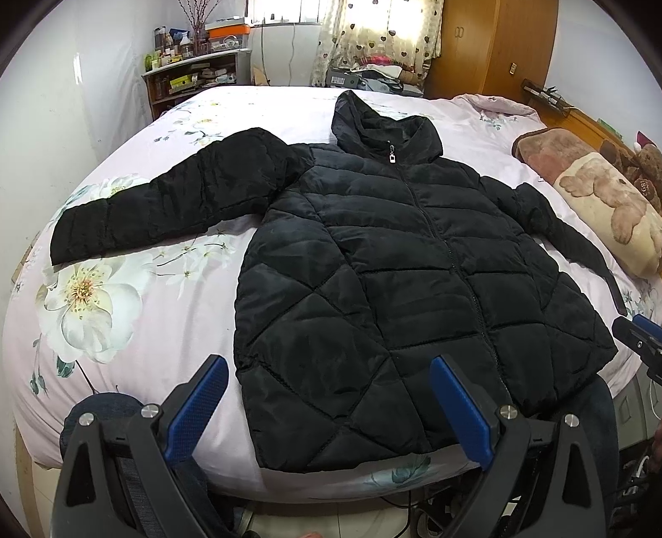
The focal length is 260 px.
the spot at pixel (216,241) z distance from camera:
32.2 cm.
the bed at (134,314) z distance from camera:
23.5 cm.
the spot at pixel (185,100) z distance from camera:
136.5 cm.
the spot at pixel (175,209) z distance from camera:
31.1 cm.
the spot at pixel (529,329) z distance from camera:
21.8 cm.
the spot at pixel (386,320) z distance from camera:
22.5 cm.
